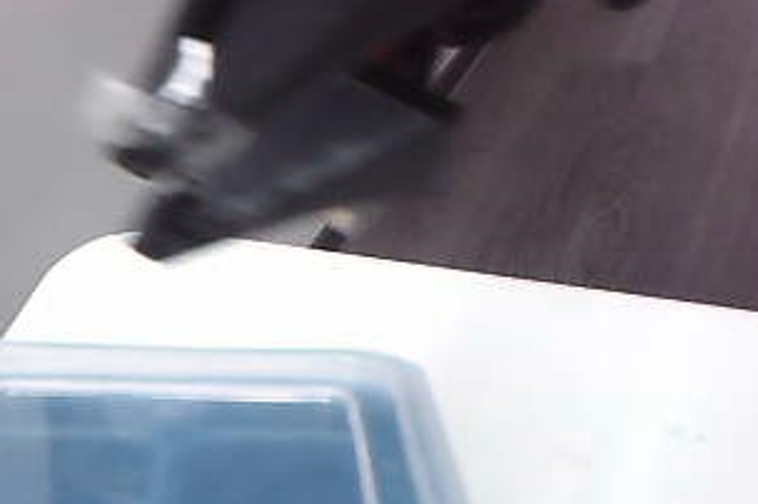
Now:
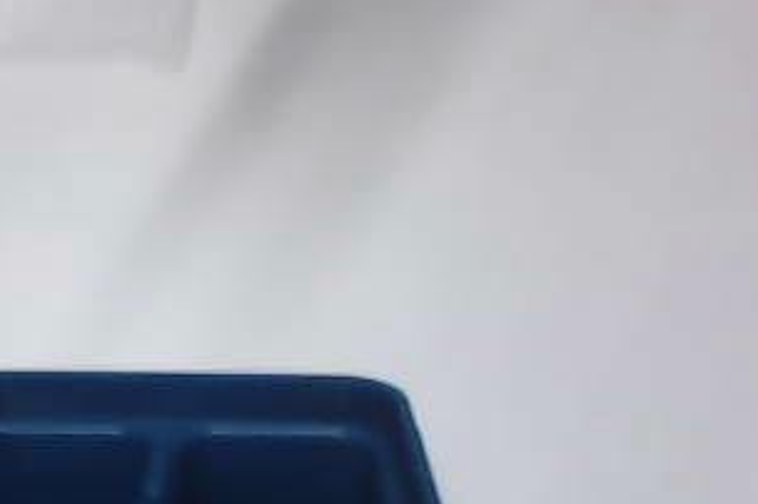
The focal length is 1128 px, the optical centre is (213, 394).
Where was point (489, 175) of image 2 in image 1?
out of view
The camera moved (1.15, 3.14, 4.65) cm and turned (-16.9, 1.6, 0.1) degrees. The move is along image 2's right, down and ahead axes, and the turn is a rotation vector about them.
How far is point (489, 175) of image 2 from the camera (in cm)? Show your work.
In image 1: out of view, so can't triangulate
Depth by eye ≈ 31.9 cm
